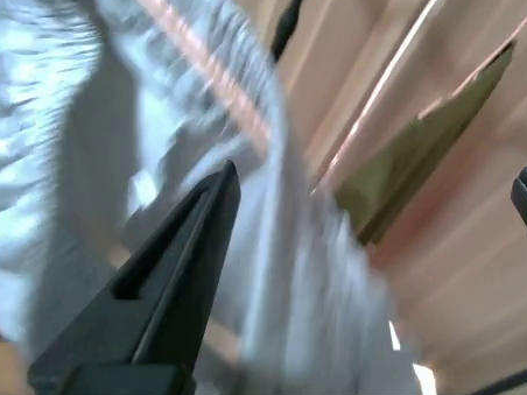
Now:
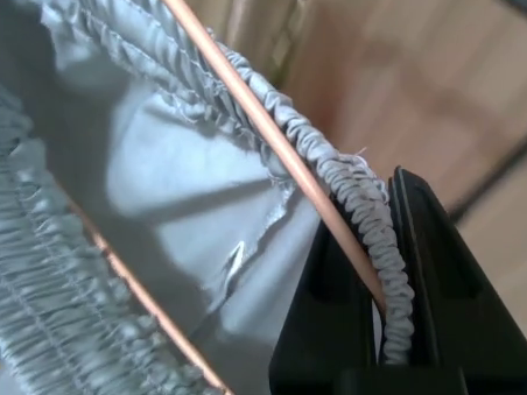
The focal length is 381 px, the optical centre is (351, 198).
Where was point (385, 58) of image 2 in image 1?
out of view
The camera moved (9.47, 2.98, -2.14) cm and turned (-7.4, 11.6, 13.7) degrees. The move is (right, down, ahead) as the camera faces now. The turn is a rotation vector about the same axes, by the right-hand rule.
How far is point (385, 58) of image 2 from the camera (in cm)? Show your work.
In image 1: out of view, so can't triangulate
Depth ≈ 74.0 cm
